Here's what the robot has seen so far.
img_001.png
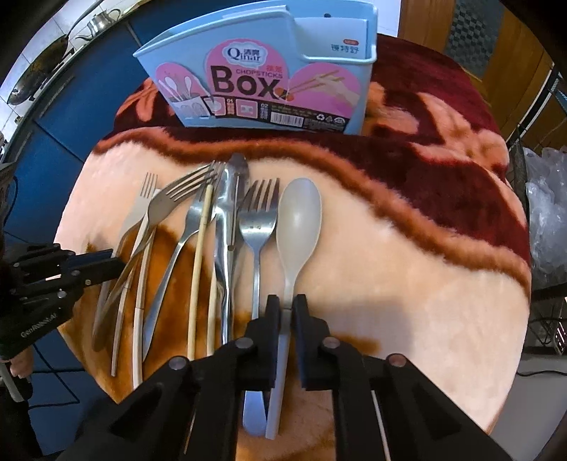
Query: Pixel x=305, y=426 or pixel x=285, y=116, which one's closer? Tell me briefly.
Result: Closer: pixel x=305, y=426
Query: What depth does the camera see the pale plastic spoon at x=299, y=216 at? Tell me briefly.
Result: 12.9 centimetres or so.
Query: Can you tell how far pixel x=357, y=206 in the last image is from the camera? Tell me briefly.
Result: Roughly 13.4 centimetres.
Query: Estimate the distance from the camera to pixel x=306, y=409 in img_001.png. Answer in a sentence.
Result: Pixel x=306, y=409 in img_001.png sits about 10.4 centimetres away.
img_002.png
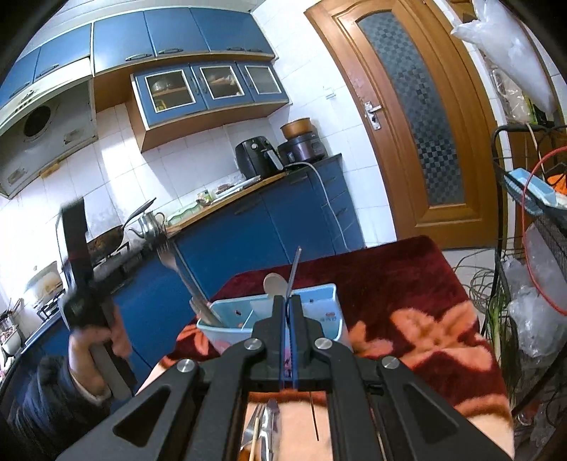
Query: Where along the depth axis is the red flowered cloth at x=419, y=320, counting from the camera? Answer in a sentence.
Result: That's 25.0 centimetres.
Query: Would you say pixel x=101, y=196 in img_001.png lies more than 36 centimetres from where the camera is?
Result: no
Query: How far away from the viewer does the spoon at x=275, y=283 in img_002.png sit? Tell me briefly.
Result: 26.0 centimetres.
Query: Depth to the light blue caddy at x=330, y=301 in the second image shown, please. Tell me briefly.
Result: 25.3 centimetres from the camera.
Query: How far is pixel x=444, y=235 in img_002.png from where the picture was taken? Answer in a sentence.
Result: The depth is 111.4 centimetres.
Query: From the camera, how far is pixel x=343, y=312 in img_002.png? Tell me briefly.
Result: Roughly 33.8 centimetres.
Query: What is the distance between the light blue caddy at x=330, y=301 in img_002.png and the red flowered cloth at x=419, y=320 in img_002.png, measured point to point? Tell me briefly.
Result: Best guess: 13.7 centimetres.
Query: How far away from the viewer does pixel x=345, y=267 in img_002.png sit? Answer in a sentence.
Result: The depth is 46.0 centimetres.
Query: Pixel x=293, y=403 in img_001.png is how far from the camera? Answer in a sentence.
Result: It's 10.6 centimetres away.
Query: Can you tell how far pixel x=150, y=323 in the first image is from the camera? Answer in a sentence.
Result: The depth is 13.3 centimetres.
